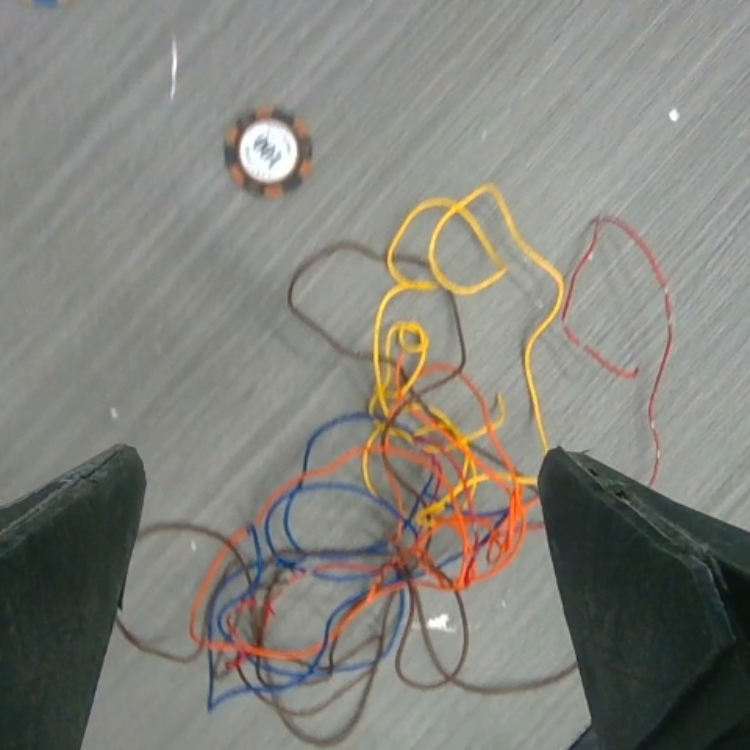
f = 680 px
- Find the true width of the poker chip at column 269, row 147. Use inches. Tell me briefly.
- roughly 1.6 inches
